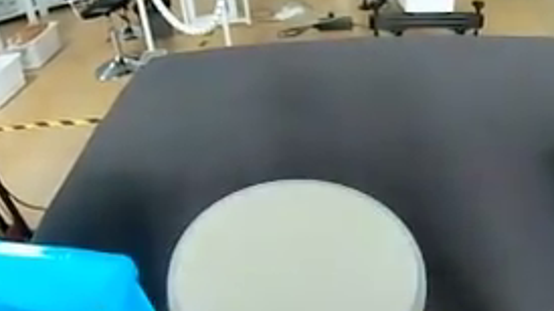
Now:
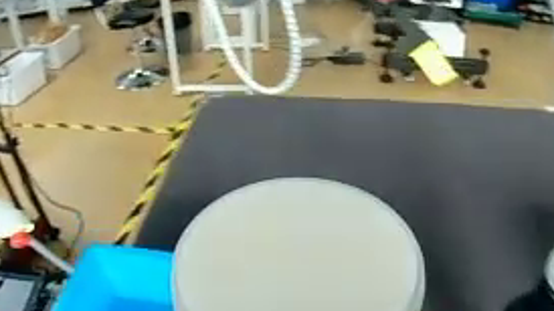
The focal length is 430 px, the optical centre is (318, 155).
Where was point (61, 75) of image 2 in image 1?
[41, 75]
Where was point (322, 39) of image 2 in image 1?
[307, 8]
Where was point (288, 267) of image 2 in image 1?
moved
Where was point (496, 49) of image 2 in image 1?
[490, 1]
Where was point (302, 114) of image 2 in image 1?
[256, 62]
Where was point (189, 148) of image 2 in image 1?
[117, 116]
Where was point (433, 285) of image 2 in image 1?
[432, 271]
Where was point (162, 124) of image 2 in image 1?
hidden
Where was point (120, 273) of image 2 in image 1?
out of view
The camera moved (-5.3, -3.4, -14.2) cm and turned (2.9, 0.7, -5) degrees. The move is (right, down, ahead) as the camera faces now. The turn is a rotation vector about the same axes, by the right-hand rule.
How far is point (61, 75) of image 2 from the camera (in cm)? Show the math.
Match in image 1: (41, 75)
Lens distortion: too large to triangulate
Depth by eye ≈ 263.1 cm
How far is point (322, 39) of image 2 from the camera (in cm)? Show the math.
Match in image 1: (307, 8)
Lens distortion: too large to triangulate
Depth by eye ≈ 308.2 cm
